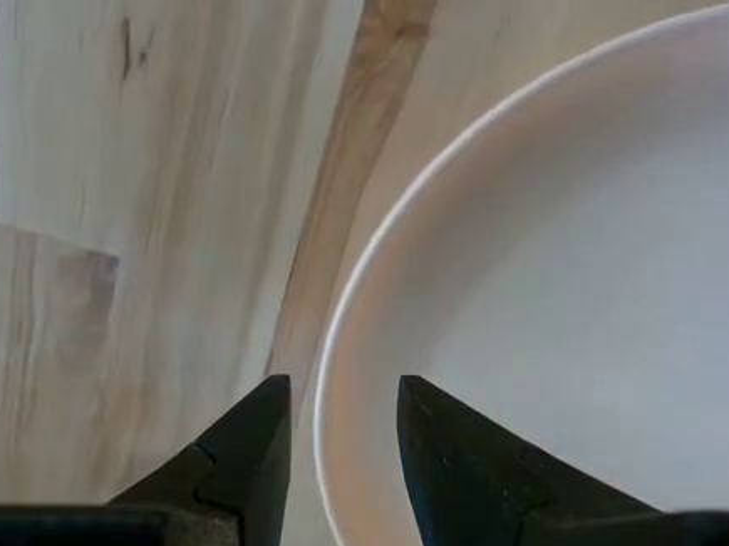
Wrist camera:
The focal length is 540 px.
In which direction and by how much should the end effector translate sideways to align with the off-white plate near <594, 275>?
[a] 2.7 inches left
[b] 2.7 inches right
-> b
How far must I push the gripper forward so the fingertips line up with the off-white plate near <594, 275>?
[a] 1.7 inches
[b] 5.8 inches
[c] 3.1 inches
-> a
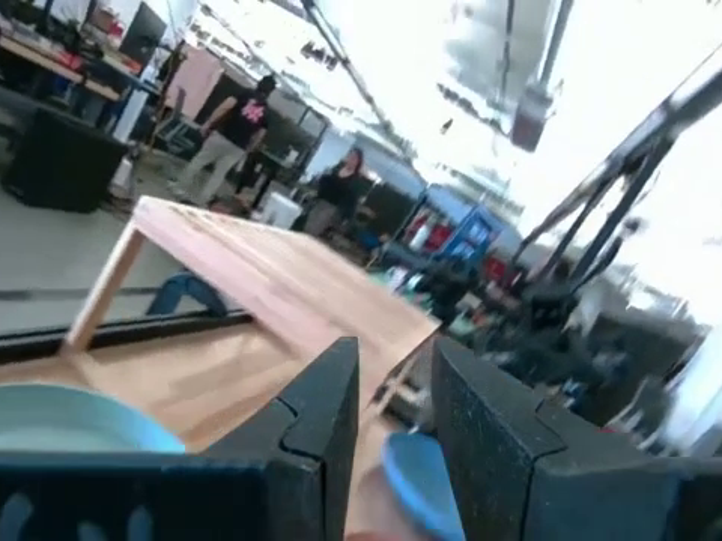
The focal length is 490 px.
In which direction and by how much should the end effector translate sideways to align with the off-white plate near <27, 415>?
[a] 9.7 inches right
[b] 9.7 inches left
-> b
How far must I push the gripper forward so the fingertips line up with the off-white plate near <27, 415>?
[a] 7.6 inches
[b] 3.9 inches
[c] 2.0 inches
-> a
